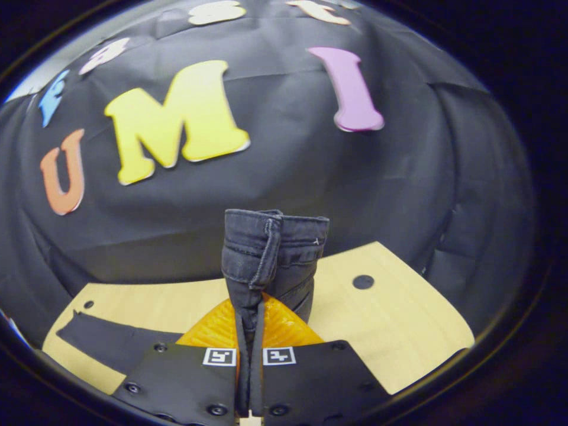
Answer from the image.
From this vantage point, how far off is the spot at pixel x=160, y=96?
Answer:
350 mm
Could you estimate how far the spot at pixel x=267, y=172 is from the camera?
Answer:
492 mm
Roughly how far is the spot at pixel x=267, y=172 from the spot at pixel x=262, y=348 in the actual scene?
Answer:
470 mm
Compute the depth of the spot at pixel x=262, y=348 in camera coordinates.
Answer:
63 mm
What's the range from the camera to the spot at pixel x=352, y=303?
Answer:
340 mm
How far away from the viewer does the spot at pixel x=152, y=319 sit?
Answer:
319 mm
Length of the straight line joining the spot at pixel x=213, y=299 and the spot at pixel x=352, y=303?
Answer:
332 mm
Tell me the distance between the camera and the spot at pixel x=213, y=299.
Answer:
407 mm
